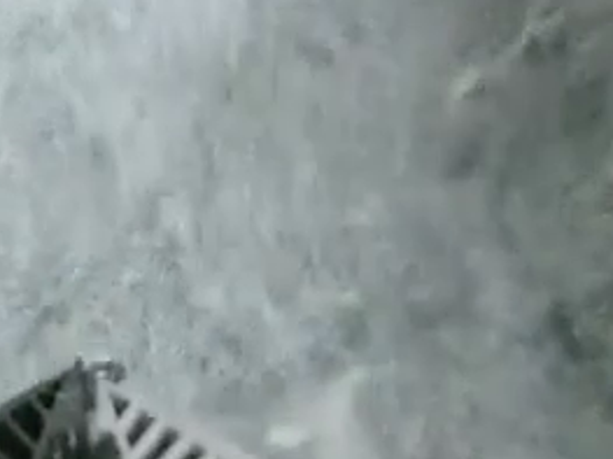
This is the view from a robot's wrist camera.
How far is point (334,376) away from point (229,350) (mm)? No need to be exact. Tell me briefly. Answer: The distance of point (334,376) from point (229,350) is about 18 mm.
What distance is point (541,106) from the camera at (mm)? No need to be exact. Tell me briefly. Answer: Relative to the camera, point (541,106) sits at a depth of 202 mm.
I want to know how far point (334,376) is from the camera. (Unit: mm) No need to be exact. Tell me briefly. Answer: Point (334,376) has a depth from the camera of 177 mm.
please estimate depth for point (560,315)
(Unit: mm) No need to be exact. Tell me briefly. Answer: Point (560,315) is at a depth of 183 mm.
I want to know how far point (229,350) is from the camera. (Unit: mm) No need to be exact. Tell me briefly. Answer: Along the camera's viewing axis, point (229,350) is 179 mm out.
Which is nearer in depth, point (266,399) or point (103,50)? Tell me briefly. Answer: Point (266,399) and point (103,50) differ in depth, and the closer of them is point (266,399).
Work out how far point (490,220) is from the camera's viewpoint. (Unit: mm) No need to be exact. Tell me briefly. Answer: Looking through the camera, point (490,220) is about 191 mm away.
